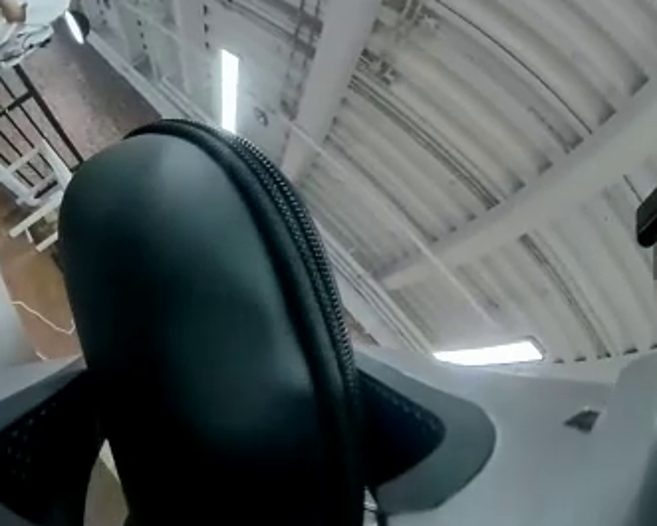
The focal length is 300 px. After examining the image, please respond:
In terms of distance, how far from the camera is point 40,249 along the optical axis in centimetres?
215.3

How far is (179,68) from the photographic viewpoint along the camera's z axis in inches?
123.98

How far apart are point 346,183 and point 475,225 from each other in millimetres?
1302

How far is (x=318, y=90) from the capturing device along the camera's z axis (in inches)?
78.88

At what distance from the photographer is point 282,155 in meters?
3.324

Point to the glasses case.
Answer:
(197, 358)

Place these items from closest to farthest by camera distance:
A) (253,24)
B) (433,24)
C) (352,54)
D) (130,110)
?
(433,24) → (352,54) → (253,24) → (130,110)

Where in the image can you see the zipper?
(324, 298)

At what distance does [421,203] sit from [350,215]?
94.1 cm

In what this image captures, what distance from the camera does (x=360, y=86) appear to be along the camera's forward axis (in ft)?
7.143

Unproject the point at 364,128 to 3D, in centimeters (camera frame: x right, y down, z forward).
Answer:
(35.2, -112.6, 248.8)

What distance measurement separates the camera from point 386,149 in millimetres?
2544

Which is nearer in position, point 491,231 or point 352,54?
point 352,54

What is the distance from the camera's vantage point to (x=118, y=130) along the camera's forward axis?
3223 millimetres

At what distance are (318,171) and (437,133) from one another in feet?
4.764

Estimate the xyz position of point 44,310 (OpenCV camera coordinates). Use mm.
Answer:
(-2233, 530, 1771)

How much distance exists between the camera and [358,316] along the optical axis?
12.239 ft

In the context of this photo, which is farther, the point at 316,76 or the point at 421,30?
the point at 316,76

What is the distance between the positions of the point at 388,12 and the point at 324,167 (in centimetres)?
171.0
